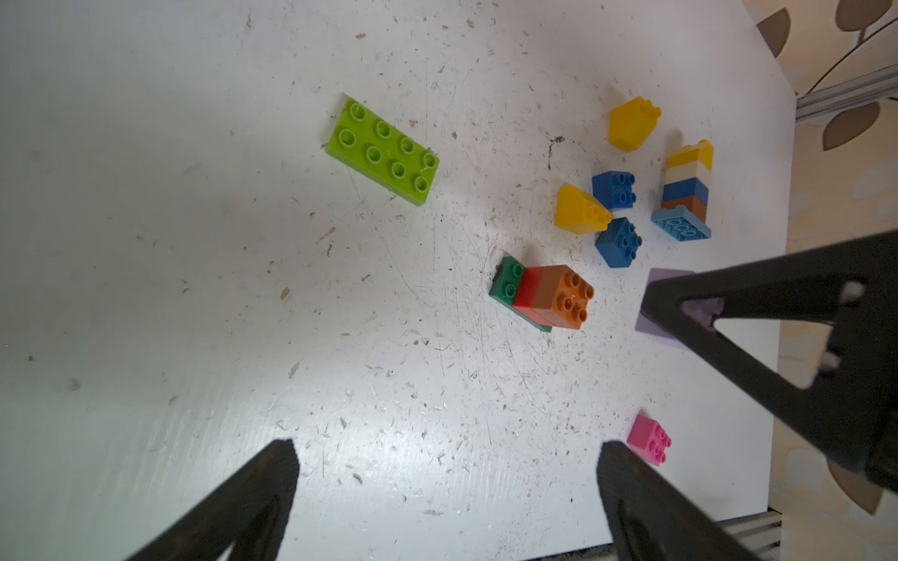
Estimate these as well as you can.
Width of the lime oblong brick at pixel x=369, y=145 please. Measure in inches.
1.3 inches

nearer the camera? the lime oblong brick at pixel x=369, y=145 or the yellow brick at pixel x=581, y=217
the lime oblong brick

what is distance between the lime oblong brick at pixel x=369, y=145 and the yellow brick at pixel x=581, y=217
Measure in inches.
6.7 inches

